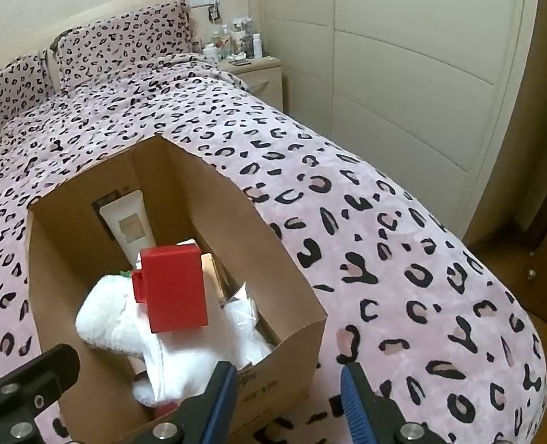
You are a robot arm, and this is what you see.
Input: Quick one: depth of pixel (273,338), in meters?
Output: 0.24 meters.
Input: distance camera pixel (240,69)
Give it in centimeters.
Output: Roughly 158 centimeters.
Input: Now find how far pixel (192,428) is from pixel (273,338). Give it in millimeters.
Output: It's about 175 millimeters.
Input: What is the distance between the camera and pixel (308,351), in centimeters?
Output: Close to 17 centimeters.
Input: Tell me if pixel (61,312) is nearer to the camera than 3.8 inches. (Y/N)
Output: N
